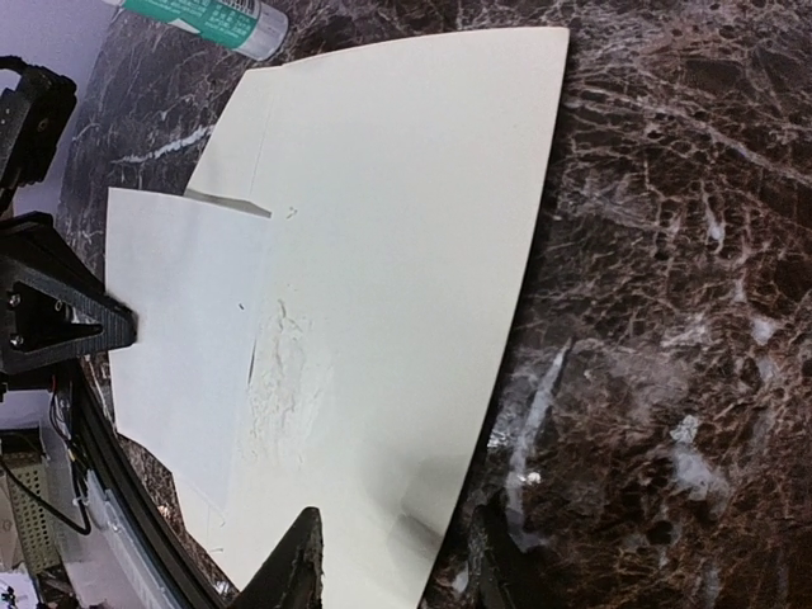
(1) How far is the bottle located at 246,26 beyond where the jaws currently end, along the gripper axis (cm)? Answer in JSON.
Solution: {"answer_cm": 10.5}
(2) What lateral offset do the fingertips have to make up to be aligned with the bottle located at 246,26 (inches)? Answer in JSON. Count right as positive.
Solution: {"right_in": -2.2}
